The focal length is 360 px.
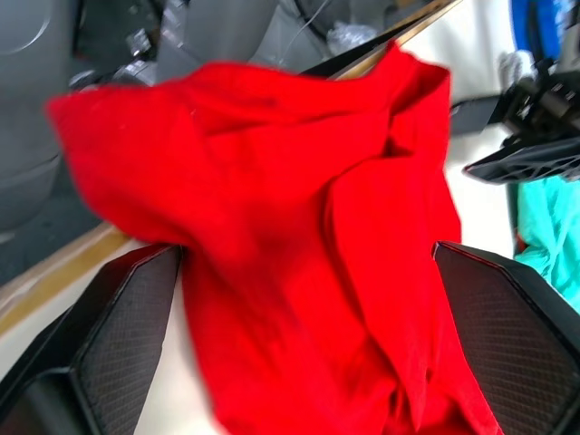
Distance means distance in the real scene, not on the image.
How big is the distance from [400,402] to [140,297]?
0.413ft

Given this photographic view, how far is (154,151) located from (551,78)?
231 mm

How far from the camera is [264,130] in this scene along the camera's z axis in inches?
4.40

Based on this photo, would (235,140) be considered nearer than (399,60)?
Yes

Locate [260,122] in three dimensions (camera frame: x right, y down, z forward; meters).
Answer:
(-0.010, -0.030, 0.116)

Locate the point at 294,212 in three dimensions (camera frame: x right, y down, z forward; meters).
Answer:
(0.002, -0.001, 0.122)

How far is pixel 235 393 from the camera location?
10.3 cm

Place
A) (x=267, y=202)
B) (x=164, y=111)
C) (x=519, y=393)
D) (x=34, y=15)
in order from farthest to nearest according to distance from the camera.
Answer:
(x=34, y=15) > (x=267, y=202) > (x=164, y=111) > (x=519, y=393)

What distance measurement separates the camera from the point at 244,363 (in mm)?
104

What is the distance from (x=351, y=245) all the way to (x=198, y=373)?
0.068 meters

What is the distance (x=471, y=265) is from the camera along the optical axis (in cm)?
8.3

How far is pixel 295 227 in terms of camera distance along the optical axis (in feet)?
0.401

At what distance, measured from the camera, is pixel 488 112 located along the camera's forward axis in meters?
0.241

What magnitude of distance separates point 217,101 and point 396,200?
0.281 ft

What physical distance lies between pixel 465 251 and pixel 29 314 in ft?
0.339

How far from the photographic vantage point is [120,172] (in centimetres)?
8.3

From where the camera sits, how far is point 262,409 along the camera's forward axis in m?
0.107

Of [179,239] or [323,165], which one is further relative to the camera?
[323,165]

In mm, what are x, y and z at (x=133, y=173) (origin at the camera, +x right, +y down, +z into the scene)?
(-37, -10, 83)

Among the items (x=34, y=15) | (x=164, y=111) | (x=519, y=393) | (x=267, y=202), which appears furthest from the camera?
(x=34, y=15)

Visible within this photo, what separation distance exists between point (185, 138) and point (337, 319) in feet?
0.283

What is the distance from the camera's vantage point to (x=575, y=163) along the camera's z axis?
0.684ft

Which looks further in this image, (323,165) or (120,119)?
(323,165)
